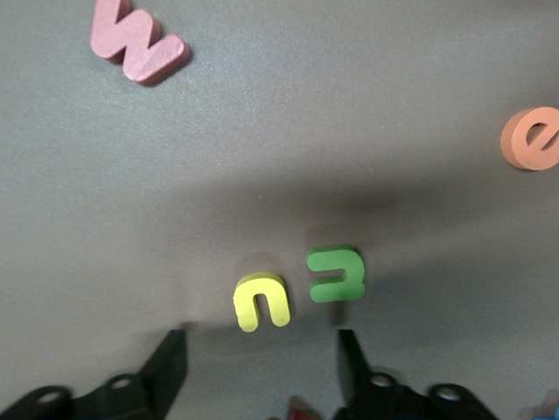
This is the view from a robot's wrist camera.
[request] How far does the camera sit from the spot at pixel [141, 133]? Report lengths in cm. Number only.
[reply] 14.1
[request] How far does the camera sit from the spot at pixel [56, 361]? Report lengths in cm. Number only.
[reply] 16.0
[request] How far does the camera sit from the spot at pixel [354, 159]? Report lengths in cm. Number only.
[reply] 14.5
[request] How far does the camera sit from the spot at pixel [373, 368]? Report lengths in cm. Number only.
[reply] 16.4
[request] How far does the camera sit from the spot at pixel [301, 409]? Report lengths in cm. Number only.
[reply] 16.7
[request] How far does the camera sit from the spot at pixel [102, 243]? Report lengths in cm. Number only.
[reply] 15.0
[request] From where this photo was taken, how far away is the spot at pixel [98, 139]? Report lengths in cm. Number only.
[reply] 14.1
